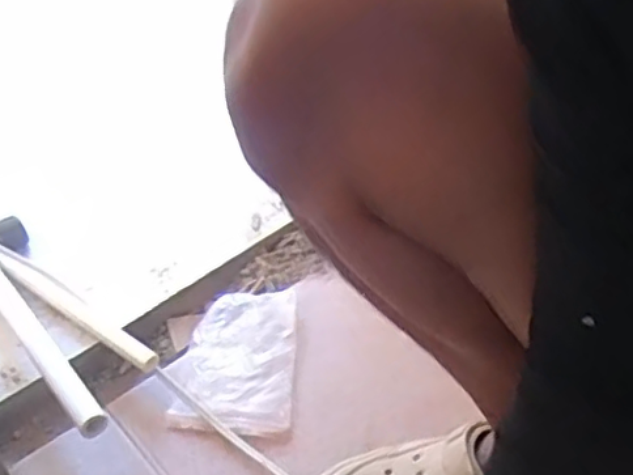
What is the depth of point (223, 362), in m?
0.774
